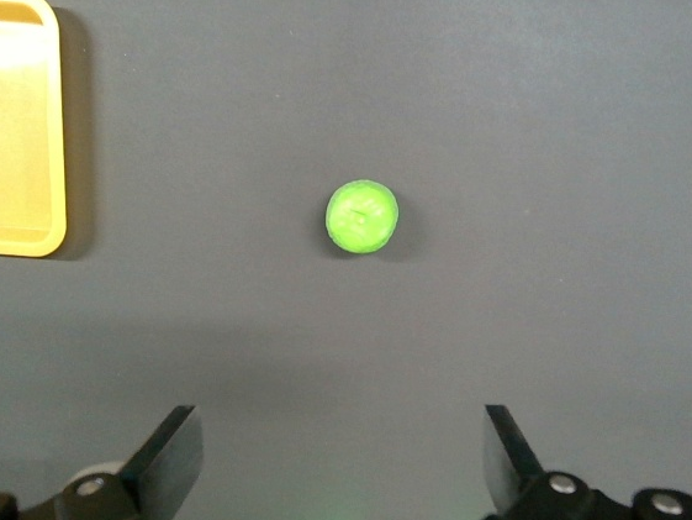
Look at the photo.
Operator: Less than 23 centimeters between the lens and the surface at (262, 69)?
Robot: no
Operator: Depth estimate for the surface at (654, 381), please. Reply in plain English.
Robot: The depth is 53.6 centimeters.
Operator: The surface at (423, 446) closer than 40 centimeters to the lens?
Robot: no
